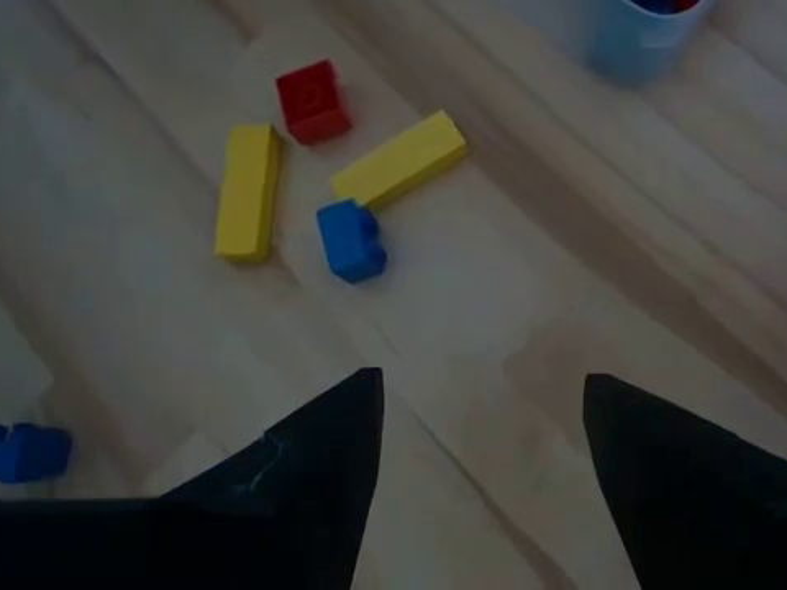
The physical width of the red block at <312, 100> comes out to 1.3 inches.
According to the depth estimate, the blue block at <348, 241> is 9.9 inches from the camera.
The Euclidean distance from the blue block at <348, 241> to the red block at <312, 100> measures 3.4 inches.
